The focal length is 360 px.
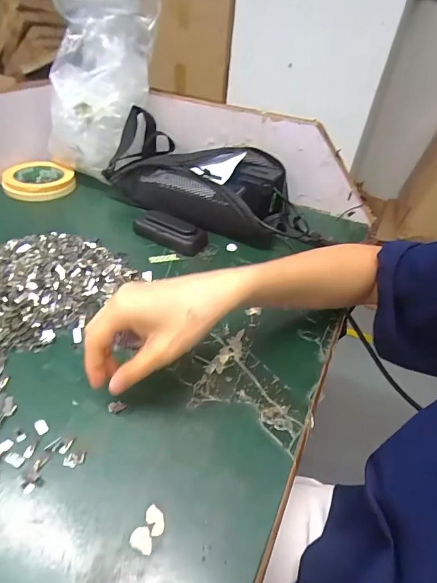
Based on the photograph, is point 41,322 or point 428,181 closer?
point 41,322

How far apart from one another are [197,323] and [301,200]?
1.372 ft

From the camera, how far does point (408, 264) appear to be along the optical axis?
13.04 inches

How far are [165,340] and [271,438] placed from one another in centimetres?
12.1

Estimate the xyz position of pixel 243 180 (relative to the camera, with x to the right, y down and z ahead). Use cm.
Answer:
(3.7, -16.2, 52.3)

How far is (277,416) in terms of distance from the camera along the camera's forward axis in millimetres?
309

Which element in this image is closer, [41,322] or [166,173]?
[41,322]

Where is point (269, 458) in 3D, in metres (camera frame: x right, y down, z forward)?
(0.040, 0.131, 0.281)

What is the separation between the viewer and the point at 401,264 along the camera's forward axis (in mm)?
335

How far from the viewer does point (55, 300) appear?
0.377 metres

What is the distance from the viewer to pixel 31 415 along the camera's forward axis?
11.44 inches

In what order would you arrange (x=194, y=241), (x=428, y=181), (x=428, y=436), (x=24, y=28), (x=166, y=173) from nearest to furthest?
1. (x=428, y=436)
2. (x=194, y=241)
3. (x=166, y=173)
4. (x=428, y=181)
5. (x=24, y=28)

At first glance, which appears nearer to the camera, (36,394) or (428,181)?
(36,394)

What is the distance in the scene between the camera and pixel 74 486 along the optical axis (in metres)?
0.253

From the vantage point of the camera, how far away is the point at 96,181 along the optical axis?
0.616m

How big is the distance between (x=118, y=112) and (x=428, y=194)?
112.5 centimetres

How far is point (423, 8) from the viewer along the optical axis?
1.297 metres

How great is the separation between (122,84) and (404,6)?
112.5cm

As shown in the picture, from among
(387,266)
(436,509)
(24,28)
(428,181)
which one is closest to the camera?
(436,509)

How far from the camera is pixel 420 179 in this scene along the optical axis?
4.284 ft

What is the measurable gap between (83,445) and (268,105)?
1709 millimetres

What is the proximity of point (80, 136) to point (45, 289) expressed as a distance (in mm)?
290

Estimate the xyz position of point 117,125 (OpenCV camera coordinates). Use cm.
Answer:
(-16.0, -26.4, 56.8)
